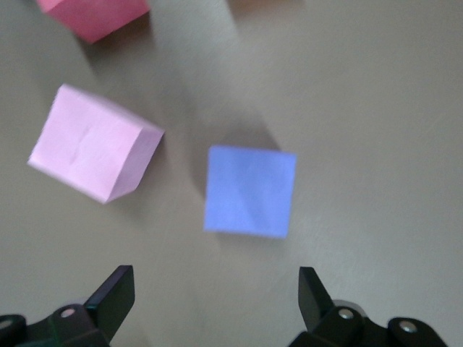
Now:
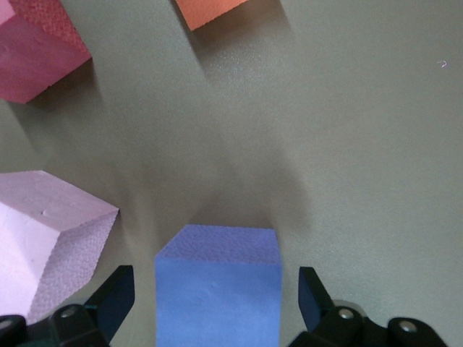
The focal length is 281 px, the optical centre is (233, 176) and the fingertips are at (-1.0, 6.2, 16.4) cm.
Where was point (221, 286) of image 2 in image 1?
[253, 169]
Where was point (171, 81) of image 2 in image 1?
[212, 35]
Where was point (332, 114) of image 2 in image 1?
[329, 68]
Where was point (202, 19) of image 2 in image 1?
out of view
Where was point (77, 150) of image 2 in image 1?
[133, 84]
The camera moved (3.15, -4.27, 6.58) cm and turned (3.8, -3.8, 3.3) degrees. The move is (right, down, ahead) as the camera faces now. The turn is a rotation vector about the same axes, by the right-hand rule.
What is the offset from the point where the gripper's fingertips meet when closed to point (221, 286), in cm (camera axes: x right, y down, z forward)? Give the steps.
Match in image 1: (253, 169)
Lens distortion: small
Corrected for the turn = (253, 169) rotated by (-3.8, 3.8, -3.3) degrees = (272, 186)
Disparity in y = 186 − 286 = -100 px
Pixels from centre = 186 − 176 = 10 px
Depth = (focal length × move down − pixels from centre × move ahead) ÷ disparity = (281 × (-4.27) − 10 × 6.58) ÷ (-100) = (-1199.87 − 65.8) ÷ (-100) = -1265.67 ÷ (-100) = 12.7 cm
Right of the camera = (x − centre x) × depth ÷ focal length = (221 − 233) × 12.7 ÷ 281 = -0.5 cm
Down from the camera = (y − centre y) × depth ÷ focal length = (286 − 176) × 12.7 ÷ 281 = 5.0 cm
Offset = (right, down, depth) − fingertips = (-0.5, 5.0, 12.7) − (-1.0, 6.2, 16.4) = (0.5, -1.2, -3.7) cm
Between the fingers? maybe
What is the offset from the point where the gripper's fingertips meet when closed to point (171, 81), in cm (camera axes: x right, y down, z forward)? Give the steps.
Match in image 1: (212, 35)
Lens distortion: small
Corrected for the turn = (212, 35) rotated by (-3.8, 3.8, -3.3) degrees = (224, 59)
Disparity in x = 224 − 171 = 53 px
Pixels from centre = 224 − 233 = -9 px
Depth = (focal length × move right − pixels from centre × move ahead) ÷ disparity = (281 × 3.15 − (-9) × 6.58) ÷ 53 = (885.15 − (-59.22)) ÷ 53 = 944.37 ÷ 53 = 17.8 cm
Right of the camera = (x − centre x) × depth ÷ focal length = (171 − 233) × 17.8 ÷ 281 = -3.9 cm
Down from the camera = (y − centre y) × depth ÷ focal length = (81 − 176) × 17.8 ÷ 281 = -6.0 cm
Offset = (right, down, depth) − fingertips = (-3.9, -6.0, 17.8) − (-1.0, 6.2, 16.4) = (-2.9, -12.2, 1.4) cm
Between the fingers? no
